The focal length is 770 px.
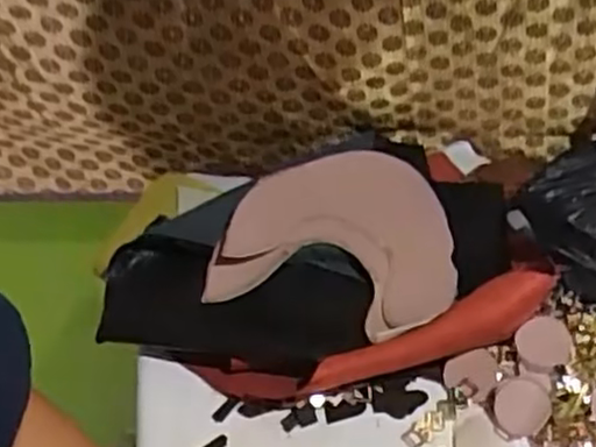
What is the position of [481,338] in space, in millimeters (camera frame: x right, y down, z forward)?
(120, 75, 507)

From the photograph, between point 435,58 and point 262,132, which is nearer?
point 435,58

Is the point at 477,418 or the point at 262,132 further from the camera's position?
the point at 262,132

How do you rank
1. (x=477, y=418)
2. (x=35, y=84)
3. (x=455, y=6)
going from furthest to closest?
(x=35, y=84) → (x=455, y=6) → (x=477, y=418)

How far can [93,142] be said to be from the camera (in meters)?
0.701

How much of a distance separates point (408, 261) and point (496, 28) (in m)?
0.185

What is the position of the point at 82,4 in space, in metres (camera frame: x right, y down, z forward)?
(-0.159, -0.162, 0.562)

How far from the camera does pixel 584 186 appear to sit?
0.545 metres

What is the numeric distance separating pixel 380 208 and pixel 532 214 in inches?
4.33

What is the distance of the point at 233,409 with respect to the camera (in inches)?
20.14

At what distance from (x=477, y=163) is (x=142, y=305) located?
0.302 meters

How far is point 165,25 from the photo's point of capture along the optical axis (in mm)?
575

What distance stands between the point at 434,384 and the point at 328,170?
0.182 metres

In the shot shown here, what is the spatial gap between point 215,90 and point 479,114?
0.737 ft

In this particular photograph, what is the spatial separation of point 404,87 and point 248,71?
12.7 centimetres

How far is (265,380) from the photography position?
0.512 meters

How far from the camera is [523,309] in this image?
0.497 metres

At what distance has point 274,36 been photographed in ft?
1.876

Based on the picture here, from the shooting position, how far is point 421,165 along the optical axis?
0.638 meters

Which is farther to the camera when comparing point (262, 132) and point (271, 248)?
point (262, 132)

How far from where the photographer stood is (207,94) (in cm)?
62.4

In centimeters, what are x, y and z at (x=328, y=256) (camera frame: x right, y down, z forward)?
(2.2, 2.4, 56.2)

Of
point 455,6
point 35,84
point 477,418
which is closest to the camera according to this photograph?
point 477,418
